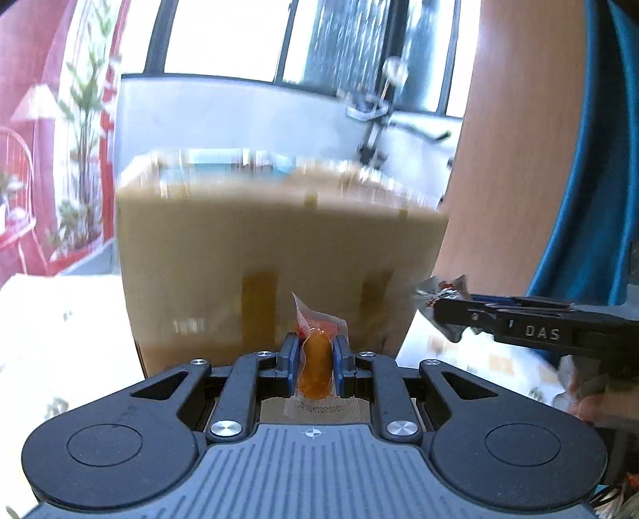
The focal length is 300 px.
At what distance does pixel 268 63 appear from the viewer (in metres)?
1.503

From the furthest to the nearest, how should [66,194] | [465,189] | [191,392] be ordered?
[66,194]
[465,189]
[191,392]

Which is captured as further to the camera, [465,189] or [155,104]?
[155,104]

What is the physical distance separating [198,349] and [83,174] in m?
1.149

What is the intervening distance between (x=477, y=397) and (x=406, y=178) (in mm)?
1569

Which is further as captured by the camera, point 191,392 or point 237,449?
point 191,392

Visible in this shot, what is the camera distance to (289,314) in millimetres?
210

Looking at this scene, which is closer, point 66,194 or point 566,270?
point 566,270

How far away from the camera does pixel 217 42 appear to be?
1334 mm

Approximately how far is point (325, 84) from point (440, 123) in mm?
866

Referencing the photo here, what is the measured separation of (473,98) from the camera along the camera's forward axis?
484mm

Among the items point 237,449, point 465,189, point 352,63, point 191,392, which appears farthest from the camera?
point 352,63

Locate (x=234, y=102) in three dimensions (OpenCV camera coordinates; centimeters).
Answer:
(-41.9, -93.9, 141.1)

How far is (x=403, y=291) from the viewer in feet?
0.789

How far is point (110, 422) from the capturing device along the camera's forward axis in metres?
0.055

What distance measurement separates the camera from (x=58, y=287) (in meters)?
0.413

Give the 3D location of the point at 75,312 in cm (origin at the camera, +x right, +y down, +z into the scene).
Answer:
(-38.0, 6.3, 37.1)

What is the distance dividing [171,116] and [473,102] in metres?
1.400

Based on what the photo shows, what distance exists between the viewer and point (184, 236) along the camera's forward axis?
163 millimetres

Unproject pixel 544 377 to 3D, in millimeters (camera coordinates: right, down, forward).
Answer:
(374, 166, 352)

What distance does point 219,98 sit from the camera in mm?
1364

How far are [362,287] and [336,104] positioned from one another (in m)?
1.745

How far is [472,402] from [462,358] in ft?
1.260
